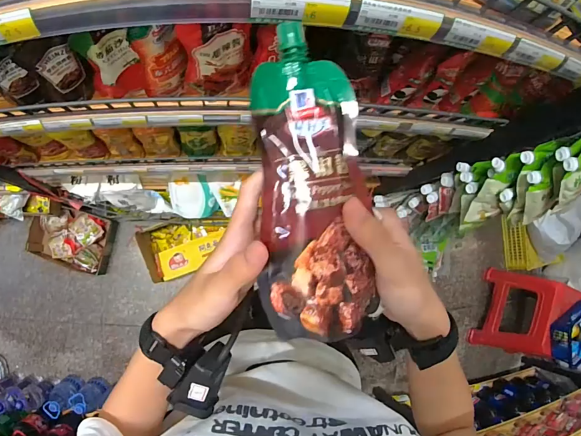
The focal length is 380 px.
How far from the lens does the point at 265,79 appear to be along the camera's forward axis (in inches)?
9.03

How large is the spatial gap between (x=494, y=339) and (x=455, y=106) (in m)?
1.234

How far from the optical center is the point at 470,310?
1.478m

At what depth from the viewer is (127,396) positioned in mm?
306

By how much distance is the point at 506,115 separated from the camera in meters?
0.545

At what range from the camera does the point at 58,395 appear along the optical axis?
1.047 meters

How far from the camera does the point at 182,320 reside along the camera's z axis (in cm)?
26.7

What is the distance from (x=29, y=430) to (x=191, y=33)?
122.6cm

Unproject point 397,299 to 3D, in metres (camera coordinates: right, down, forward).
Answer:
(0.078, 0.057, 0.261)

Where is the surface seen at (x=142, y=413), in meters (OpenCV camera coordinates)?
(-0.130, 0.187, 0.307)

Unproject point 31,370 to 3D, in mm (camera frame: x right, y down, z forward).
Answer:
(-1004, 636, 1186)

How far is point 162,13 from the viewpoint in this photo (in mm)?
327

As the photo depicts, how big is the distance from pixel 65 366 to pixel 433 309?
145.9 centimetres

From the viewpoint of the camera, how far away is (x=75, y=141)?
675 mm

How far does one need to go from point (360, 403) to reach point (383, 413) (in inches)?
1.15

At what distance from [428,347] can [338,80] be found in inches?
8.60

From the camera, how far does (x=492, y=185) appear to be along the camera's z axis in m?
0.567
